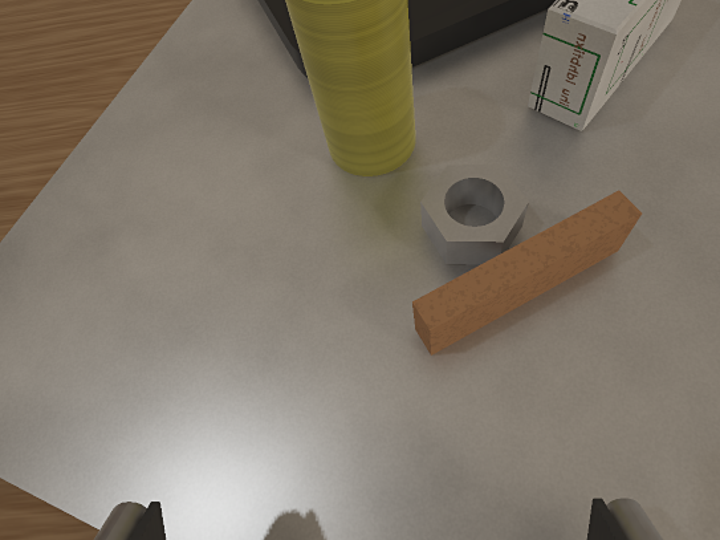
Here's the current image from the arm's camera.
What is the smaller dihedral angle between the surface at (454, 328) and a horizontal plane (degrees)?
90 deg.
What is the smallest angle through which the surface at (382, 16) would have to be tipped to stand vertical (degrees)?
0 deg.
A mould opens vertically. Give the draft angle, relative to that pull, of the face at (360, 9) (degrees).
0 deg.
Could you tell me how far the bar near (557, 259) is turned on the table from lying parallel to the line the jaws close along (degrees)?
27 deg.
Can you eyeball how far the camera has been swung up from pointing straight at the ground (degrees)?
28 deg.
